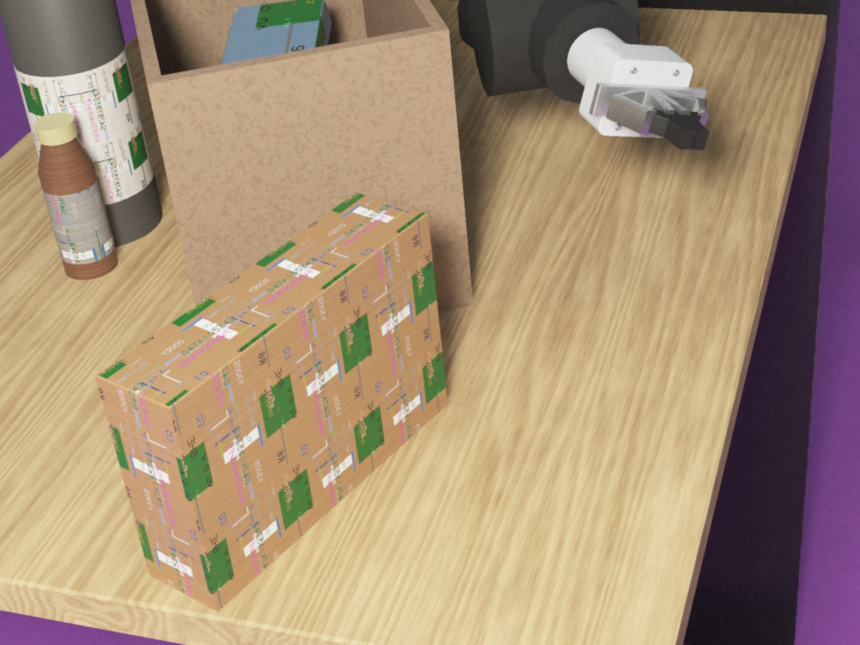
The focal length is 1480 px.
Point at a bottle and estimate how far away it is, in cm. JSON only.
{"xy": [74, 199], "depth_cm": 113.8}
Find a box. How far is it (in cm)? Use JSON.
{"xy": [277, 395], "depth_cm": 84.6}
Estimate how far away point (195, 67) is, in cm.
125.5
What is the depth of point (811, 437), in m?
2.399
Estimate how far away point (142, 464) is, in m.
0.823
